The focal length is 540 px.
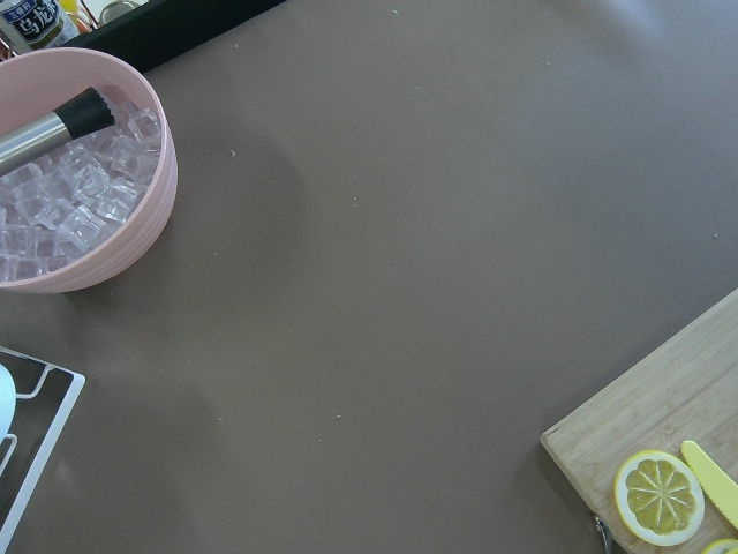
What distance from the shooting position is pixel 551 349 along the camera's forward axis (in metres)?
0.408

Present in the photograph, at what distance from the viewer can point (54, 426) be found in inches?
15.98

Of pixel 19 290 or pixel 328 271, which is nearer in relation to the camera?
pixel 19 290

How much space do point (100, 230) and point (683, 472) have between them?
1.431ft

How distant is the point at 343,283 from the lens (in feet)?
1.436

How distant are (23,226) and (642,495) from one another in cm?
47.8

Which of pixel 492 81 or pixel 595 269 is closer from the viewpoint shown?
pixel 595 269

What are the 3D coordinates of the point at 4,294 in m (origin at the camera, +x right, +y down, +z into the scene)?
(-0.310, 0.012, 0.454)

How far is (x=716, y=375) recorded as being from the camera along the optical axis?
38.0 centimetres

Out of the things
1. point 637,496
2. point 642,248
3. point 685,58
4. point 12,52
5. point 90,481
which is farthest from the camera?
point 12,52

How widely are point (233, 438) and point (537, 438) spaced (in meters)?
0.223

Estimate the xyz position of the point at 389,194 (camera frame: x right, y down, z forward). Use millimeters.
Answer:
(17, -74, 463)

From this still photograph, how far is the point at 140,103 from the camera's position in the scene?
0.430 m

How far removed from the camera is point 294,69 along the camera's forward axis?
51.6cm

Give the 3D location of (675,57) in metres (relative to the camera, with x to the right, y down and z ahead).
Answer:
(0.283, -0.206, 0.494)

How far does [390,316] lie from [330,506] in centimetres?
14.5

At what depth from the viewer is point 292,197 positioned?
0.468m

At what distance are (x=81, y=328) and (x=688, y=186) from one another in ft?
1.697

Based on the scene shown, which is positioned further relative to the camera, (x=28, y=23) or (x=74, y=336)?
(x=28, y=23)

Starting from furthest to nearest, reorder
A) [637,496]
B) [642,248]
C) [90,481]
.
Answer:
[642,248], [90,481], [637,496]

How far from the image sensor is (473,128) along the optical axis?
0.481 meters

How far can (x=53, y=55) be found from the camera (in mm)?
422

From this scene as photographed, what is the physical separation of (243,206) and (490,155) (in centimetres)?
22.0
